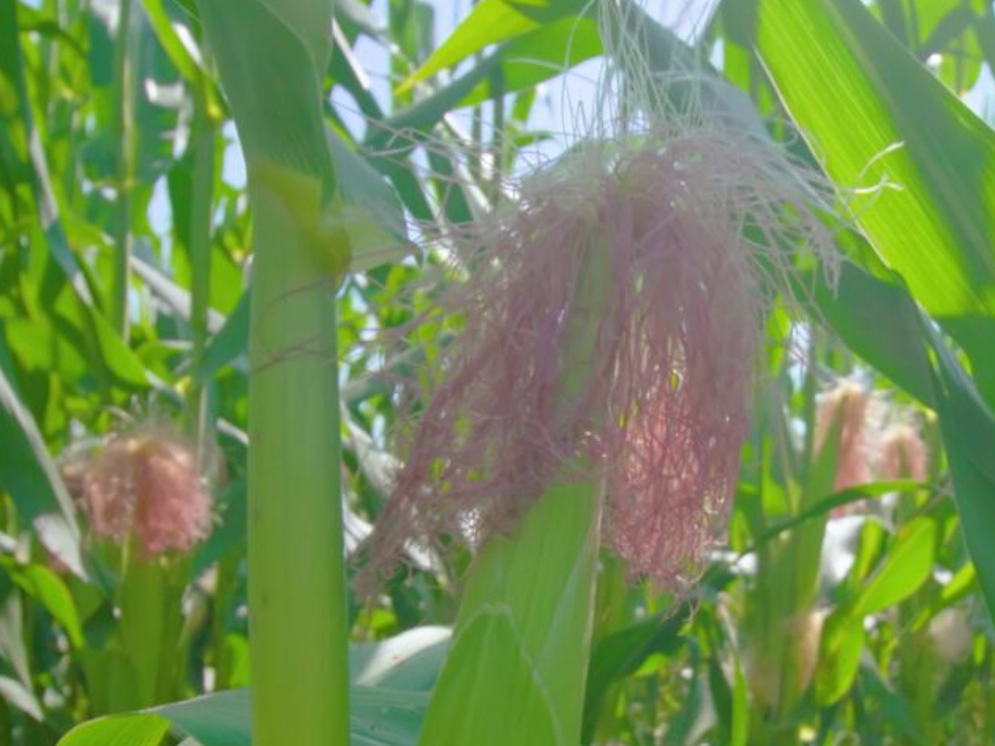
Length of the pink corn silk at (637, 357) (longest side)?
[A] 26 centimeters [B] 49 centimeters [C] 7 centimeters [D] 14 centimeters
D
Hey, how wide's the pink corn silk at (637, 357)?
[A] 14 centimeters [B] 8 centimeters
B
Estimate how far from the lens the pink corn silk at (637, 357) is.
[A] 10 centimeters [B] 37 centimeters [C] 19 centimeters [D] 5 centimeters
B
